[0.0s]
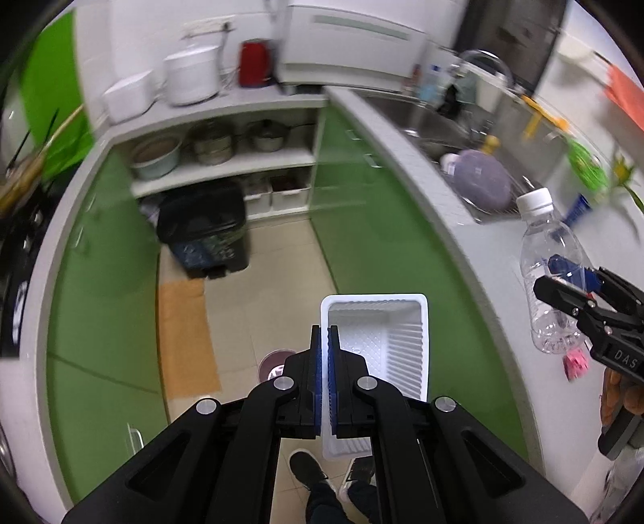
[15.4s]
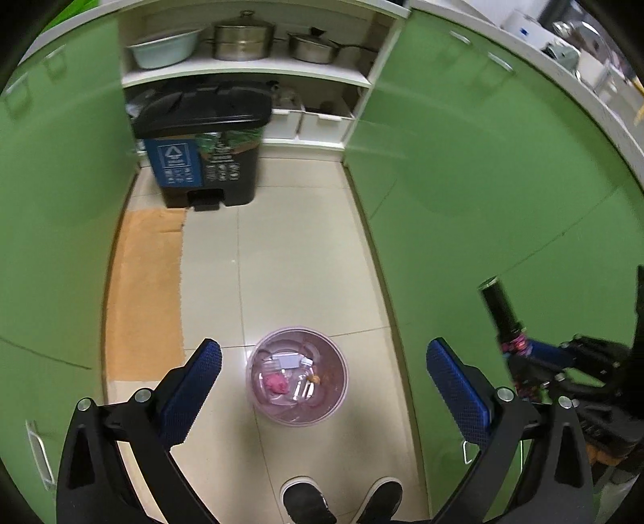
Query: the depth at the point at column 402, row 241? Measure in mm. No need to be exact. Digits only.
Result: 687
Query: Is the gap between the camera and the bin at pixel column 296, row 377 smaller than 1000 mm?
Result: Yes
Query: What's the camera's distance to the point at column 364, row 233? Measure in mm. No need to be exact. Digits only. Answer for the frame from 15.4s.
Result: 925
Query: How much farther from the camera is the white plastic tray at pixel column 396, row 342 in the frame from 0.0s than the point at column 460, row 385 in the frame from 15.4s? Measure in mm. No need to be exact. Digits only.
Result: 54
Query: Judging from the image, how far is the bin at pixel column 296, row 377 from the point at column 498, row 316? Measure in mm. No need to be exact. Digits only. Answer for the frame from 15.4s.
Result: 549
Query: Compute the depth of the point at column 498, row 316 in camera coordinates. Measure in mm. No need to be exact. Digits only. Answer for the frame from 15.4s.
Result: 152
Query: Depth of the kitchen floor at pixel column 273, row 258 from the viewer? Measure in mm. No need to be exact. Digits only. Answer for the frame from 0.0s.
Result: 1318
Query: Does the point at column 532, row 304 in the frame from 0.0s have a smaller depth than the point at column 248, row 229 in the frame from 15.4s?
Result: Yes
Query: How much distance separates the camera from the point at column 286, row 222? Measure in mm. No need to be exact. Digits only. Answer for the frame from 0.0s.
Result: 1455
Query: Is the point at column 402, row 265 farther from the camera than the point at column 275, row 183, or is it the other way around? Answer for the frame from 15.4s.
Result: point at column 275, row 183
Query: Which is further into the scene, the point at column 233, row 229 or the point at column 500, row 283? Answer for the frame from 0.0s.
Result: point at column 233, row 229
